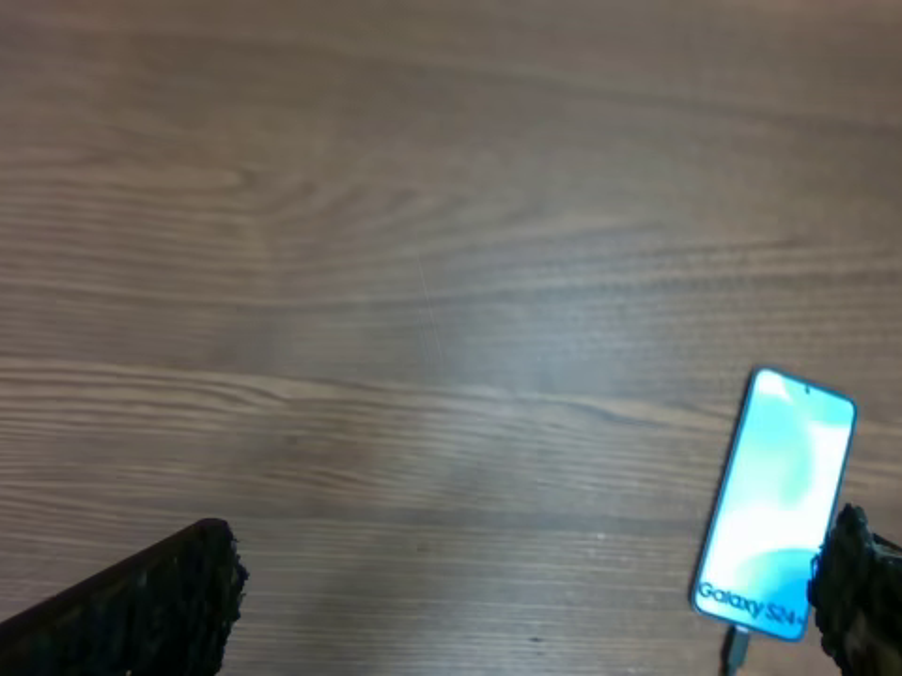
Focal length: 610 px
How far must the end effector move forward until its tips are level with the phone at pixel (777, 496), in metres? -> 0.235 metres
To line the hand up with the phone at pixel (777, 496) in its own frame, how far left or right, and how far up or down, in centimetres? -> 15.3 centimetres right, then 18.9 centimetres down
